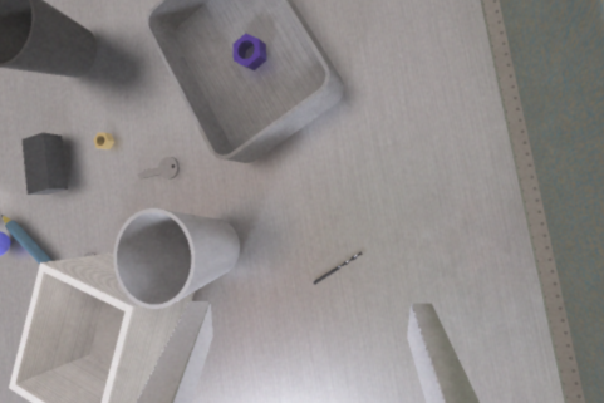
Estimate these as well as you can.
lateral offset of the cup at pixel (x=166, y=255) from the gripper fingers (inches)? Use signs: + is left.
+5.0
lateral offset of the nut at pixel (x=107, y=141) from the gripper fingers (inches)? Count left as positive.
+8.0
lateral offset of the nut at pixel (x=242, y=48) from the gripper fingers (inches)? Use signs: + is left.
+2.5
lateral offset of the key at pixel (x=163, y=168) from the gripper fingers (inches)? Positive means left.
+5.6
